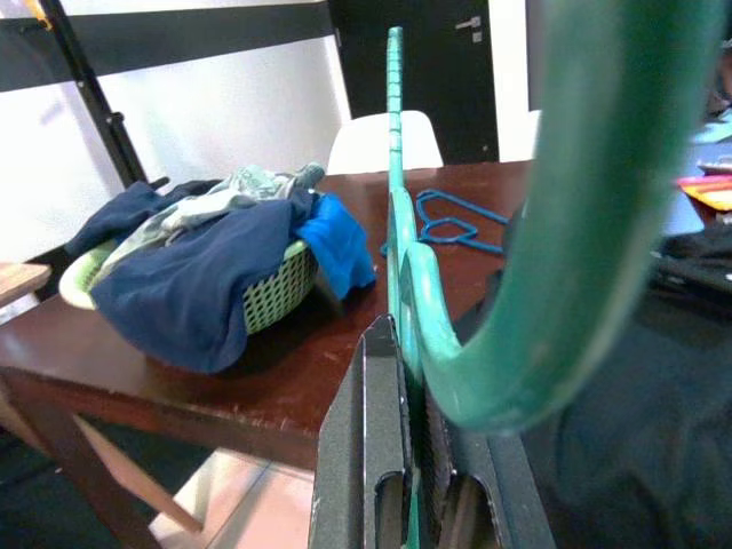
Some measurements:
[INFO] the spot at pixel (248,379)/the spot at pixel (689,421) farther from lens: The spot at pixel (248,379)
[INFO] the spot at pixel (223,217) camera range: 16.8 in
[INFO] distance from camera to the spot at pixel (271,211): 15.4 in
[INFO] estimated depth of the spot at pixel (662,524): 8.7 in
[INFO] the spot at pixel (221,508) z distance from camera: 45.1 in
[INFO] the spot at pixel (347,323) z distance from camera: 17.5 in
